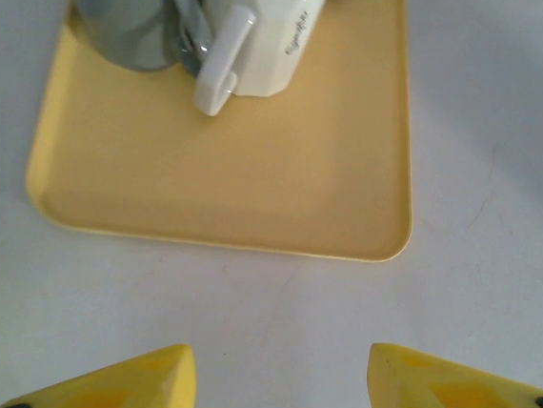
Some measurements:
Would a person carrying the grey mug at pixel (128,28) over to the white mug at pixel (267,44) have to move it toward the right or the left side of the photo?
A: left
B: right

B

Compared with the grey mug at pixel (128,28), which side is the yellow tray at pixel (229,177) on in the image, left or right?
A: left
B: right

B

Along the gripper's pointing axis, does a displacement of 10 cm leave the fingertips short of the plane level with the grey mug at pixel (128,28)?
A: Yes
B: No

A

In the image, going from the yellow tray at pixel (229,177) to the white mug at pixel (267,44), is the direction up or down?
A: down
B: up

B

